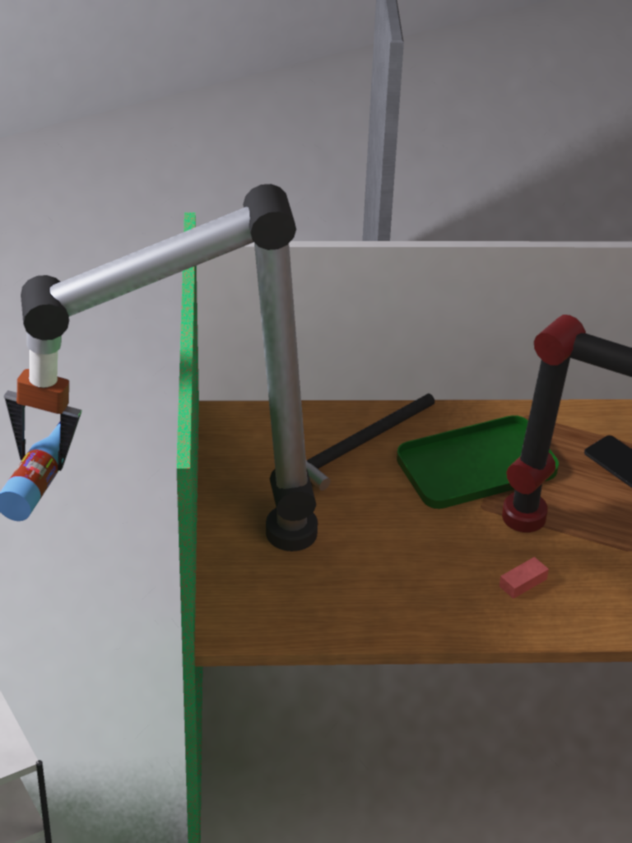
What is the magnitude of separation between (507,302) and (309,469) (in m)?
0.69

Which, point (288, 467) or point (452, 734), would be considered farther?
point (452, 734)

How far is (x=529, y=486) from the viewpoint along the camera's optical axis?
9.946 ft

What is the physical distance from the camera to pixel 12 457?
4173 millimetres

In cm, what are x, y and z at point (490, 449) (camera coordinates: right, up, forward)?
(32.6, -5.3, 326.7)

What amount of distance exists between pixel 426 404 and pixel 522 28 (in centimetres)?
287.2

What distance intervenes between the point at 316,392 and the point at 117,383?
2.646 feet

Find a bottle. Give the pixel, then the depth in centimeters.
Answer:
[30,478], 279.9 centimeters

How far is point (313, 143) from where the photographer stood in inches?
207.62

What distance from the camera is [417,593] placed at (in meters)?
2.99

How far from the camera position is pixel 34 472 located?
2812 mm

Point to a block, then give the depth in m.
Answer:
(523,577), 2.988 m

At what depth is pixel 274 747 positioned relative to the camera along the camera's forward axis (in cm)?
353.9

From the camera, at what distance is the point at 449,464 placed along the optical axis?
3.23 m

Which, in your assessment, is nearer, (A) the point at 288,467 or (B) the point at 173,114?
(A) the point at 288,467

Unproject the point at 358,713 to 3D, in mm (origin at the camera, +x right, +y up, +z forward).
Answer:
(88, -604, 3612)

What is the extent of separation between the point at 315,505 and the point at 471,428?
439 millimetres

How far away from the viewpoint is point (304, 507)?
2995 millimetres

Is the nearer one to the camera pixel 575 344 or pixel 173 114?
pixel 575 344
